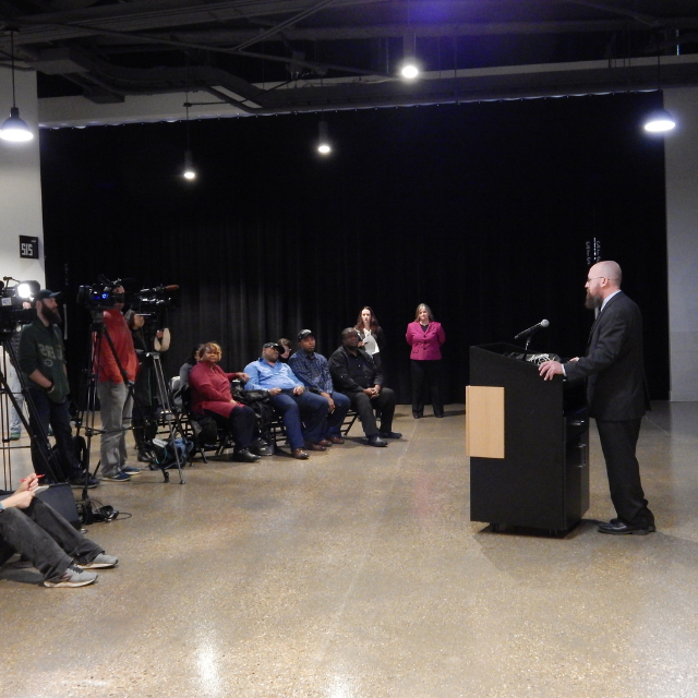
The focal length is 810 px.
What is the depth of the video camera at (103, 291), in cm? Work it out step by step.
Edges: (77, 293), (124, 293)
Physical size ≈ 32.1 cm
Size in the image = 124 - 77 = 47 px
Depth = focal length · physical size / size in the image = 810 · 32.1 / 47 = 553.2 cm
